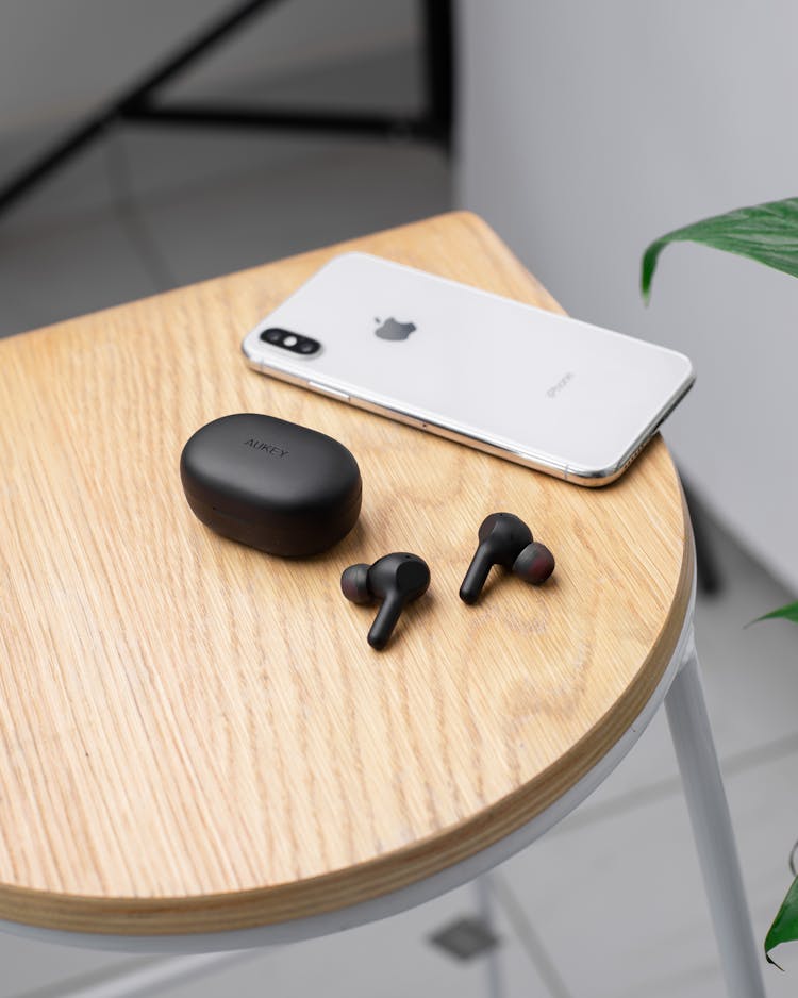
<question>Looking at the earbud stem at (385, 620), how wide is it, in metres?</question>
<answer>0.006 metres</answer>
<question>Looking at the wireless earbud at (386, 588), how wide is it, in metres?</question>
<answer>0.021 metres</answer>
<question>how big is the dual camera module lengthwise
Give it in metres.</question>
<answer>0.021 metres</answer>
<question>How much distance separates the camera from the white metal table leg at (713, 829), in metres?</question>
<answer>0.628 metres</answer>
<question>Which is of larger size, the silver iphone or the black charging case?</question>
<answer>the silver iphone</answer>
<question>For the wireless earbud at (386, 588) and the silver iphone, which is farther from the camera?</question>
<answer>the silver iphone</answer>
